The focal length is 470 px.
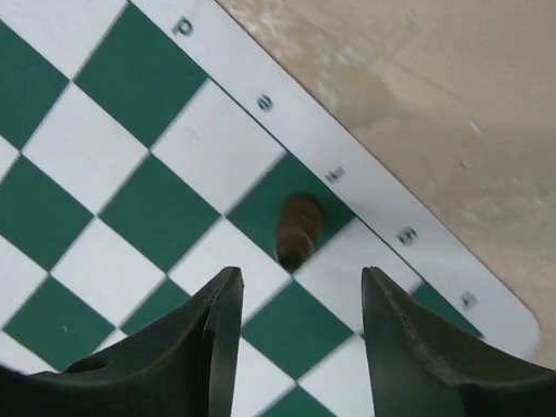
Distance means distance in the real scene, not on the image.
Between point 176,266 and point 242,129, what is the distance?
63mm

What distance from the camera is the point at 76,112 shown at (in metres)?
0.180

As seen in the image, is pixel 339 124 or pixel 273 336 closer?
pixel 339 124

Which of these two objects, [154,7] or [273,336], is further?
[273,336]

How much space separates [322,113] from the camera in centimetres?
16.8

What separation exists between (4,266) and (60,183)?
0.161 feet

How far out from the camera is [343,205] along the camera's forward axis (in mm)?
177

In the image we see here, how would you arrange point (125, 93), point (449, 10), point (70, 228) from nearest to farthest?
point (449, 10) < point (125, 93) < point (70, 228)

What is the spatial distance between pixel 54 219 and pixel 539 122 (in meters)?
0.189

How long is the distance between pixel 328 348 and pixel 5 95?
16.0 centimetres

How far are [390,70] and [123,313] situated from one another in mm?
147

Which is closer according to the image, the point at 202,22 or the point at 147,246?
the point at 202,22

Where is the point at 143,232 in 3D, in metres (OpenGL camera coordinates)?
(-0.054, -0.010, -0.192)

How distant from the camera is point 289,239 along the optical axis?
146mm

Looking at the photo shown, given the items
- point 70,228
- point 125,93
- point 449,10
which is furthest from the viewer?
point 70,228

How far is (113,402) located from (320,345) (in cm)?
15.7

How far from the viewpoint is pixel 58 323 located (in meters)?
0.211

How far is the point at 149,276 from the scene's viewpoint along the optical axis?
0.198 metres

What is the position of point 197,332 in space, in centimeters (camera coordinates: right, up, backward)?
(-1.6, -2.4, -9.2)

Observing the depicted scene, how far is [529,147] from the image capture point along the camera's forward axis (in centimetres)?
16.3

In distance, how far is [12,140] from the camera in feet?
0.615

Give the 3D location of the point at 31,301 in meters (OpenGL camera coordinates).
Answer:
(-0.108, -0.041, -0.210)

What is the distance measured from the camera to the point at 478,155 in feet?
0.545
